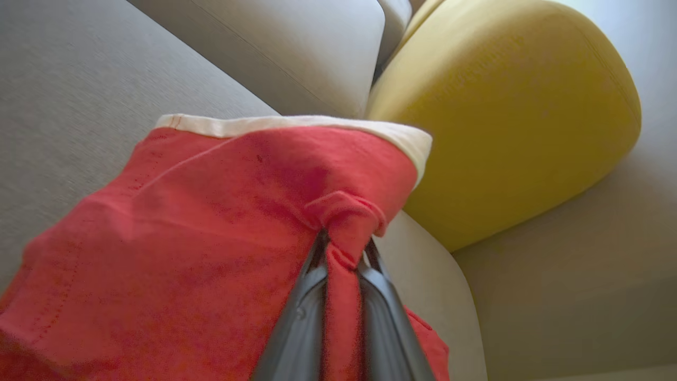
The spot at pixel x=479, y=191 — depth? [centimetres] Answer in a sentence. -> That's 43.6 cm.
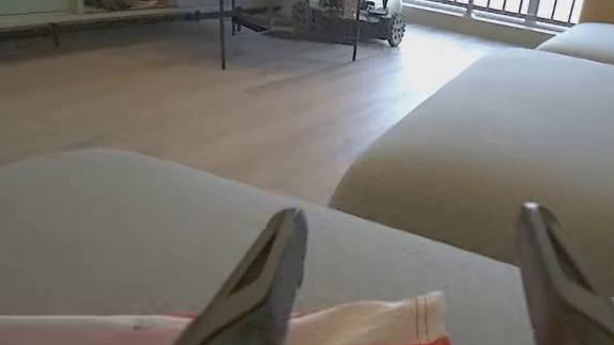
The spot at pixel x=183, y=215 — depth? [centimetres] Answer in a sentence. -> That's 48.4 cm.
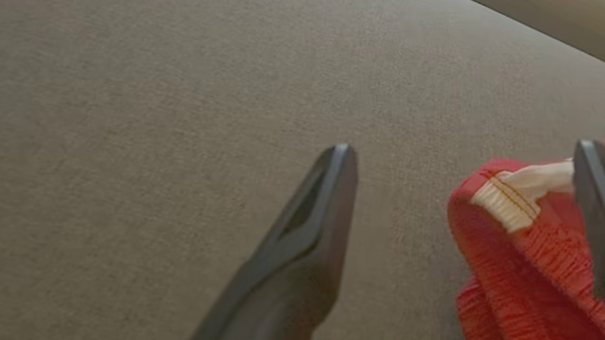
The spot at pixel x=593, y=167 — depth? [centimetres] Answer in a sentence. -> That's 8.6 cm.
